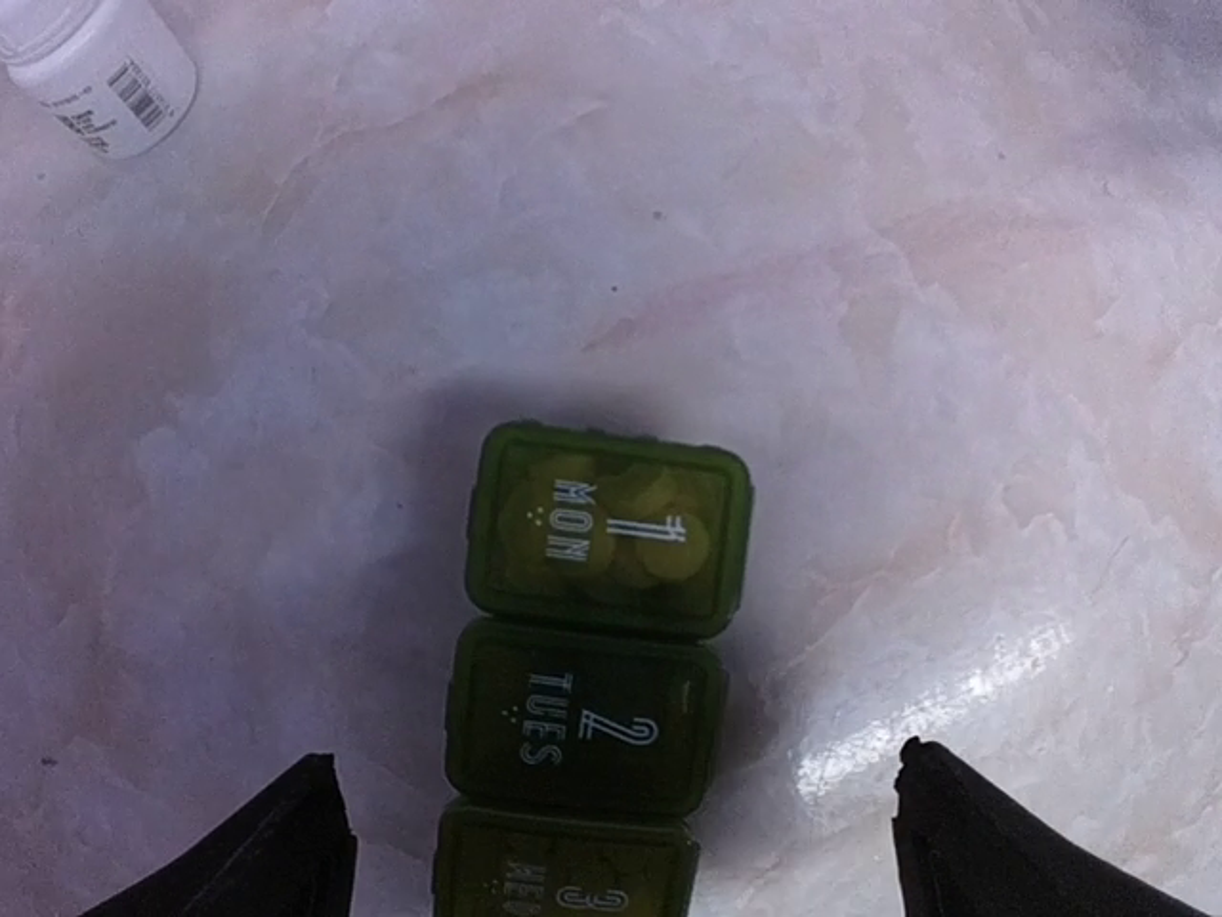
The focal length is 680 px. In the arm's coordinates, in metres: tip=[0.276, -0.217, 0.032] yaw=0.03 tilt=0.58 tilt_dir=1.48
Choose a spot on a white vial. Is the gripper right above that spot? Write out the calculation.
White vial: at (104, 65)
Where the gripper would land: (621, 793)
Offset right in the image ~ -0.101 m
Offset up in the image ~ 0.130 m
Image right, in the arm's axes = (cos(yaw), sin(yaw)) = (cos(0.03), sin(0.03)) = (1.000, 0.030)
Image up, in the arm's axes = (-sin(yaw), cos(yaw)) = (-0.030, 1.000)
Move = offset right * image right + offset up * image up = -0.101 * (1.000, 0.030) + 0.130 * (-0.030, 1.000) = (-0.105, 0.127) m
New position = tip + move = (0.276, -0.217) + (-0.105, 0.127) = (0.171, -0.090) m
Distance to move = sqrt((-0.105)**2 + 0.127**2) = 0.165 m
Lined up (within 0.02 m)? 0.165 >= 0.02, so no
